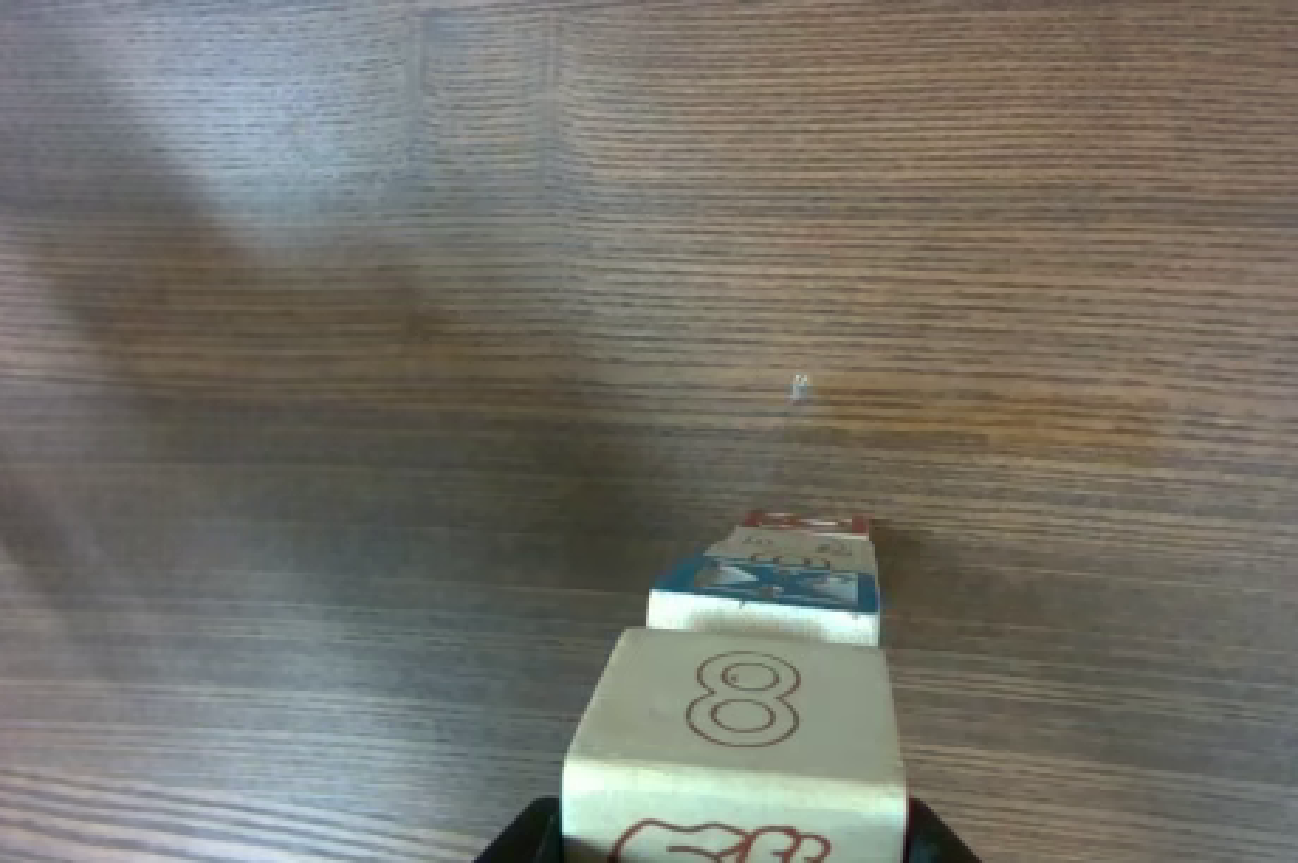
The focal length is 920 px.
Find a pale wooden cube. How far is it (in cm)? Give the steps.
Position in the image: (735, 793)
Opposite edges: (562, 822), (904, 822)
Apparent size = 904 − 562 = 342 px
Actual size ≈ 3.1 cm
Distance = focal length × actual size / apparent size = 920 × 3.1 / 342 = 8.3 cm
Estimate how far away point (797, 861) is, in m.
0.082
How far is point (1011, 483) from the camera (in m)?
0.226
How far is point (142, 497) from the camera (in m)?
0.263
